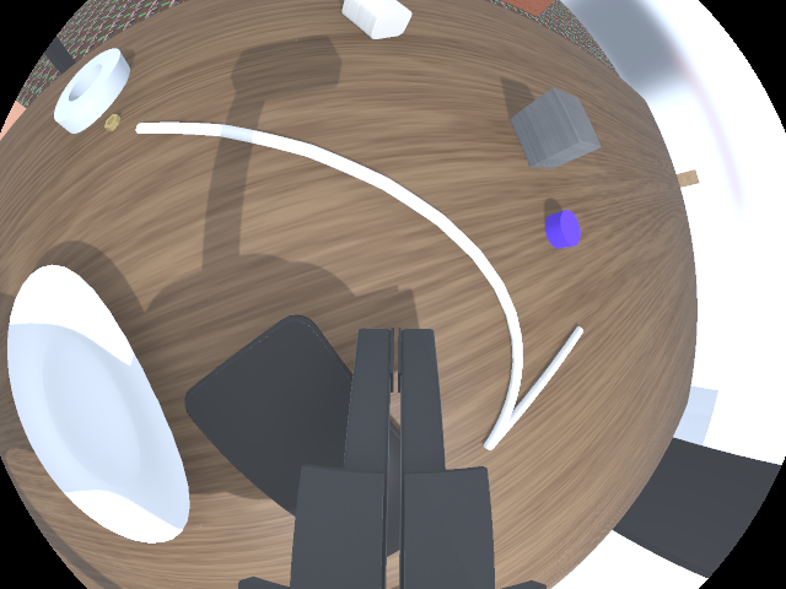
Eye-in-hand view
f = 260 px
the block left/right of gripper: right
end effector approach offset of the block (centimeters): 9
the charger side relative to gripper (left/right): left
